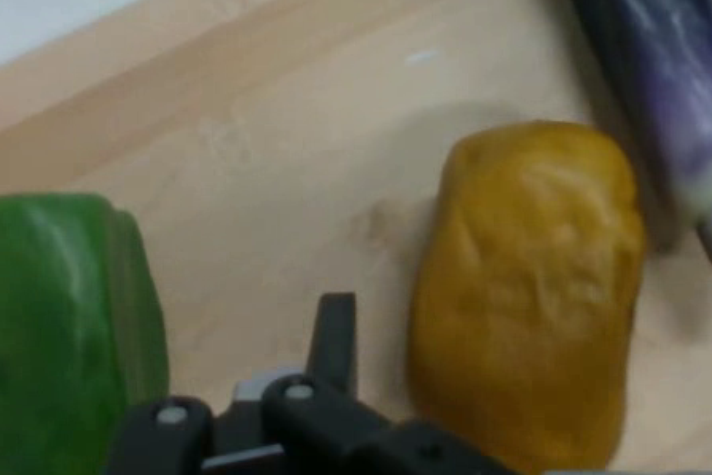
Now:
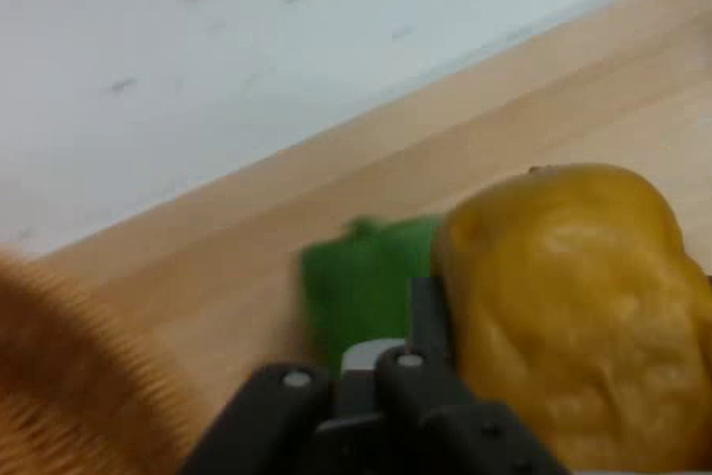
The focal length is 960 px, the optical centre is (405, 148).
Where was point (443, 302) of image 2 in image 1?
moved
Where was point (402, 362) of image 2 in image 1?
on the gripper
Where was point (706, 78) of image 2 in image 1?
[424, 4]
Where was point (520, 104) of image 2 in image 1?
[204, 39]
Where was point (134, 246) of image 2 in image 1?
out of view
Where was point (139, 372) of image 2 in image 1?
out of view
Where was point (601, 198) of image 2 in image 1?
moved
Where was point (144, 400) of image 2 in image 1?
out of view
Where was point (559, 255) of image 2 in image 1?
moved
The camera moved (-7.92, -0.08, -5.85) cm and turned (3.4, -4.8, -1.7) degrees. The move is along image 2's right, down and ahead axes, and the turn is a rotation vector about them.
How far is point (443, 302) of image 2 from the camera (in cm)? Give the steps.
Same point in image 1: it moved, so can't triangulate
Estimated depth ≈ 17.1 cm
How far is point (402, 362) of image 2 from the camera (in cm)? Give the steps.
Same point in image 1: it moves with the camera, so can't triangulate
Estimated depth ≈ 13.8 cm
